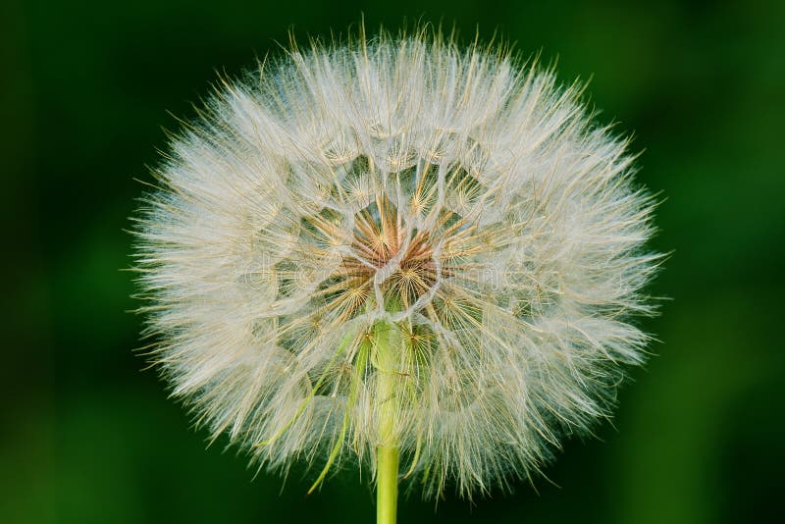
What's the actual width across the fluffy white sphere, in cm? No need to be exact. Just the number.
=> 8
